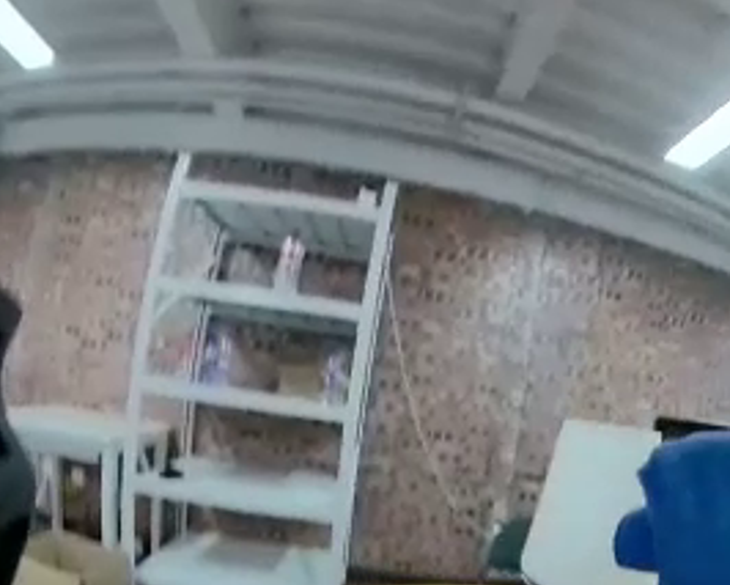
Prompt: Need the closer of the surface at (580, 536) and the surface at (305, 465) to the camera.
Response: The surface at (580, 536)

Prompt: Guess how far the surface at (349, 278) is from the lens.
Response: 2.39 meters

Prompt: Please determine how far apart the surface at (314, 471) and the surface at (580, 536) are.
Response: 2.05 meters

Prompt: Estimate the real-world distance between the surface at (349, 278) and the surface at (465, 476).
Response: 1.30 meters

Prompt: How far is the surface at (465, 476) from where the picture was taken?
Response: 2.12 meters

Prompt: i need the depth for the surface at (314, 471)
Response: 2.17 meters

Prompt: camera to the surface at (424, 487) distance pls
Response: 2.11 meters

